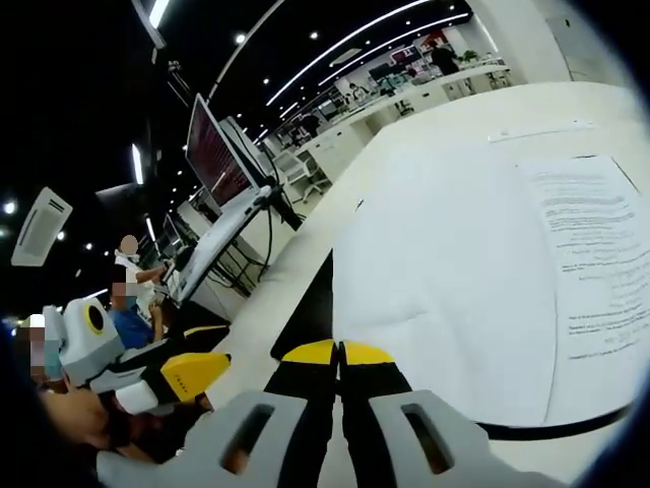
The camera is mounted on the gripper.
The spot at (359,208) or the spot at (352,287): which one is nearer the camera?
The spot at (352,287).
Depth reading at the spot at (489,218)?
About 18.3 centimeters.
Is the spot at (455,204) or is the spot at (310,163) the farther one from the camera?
The spot at (310,163).
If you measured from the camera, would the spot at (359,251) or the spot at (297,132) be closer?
The spot at (359,251).
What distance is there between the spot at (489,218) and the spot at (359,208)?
About 24.4 centimeters.
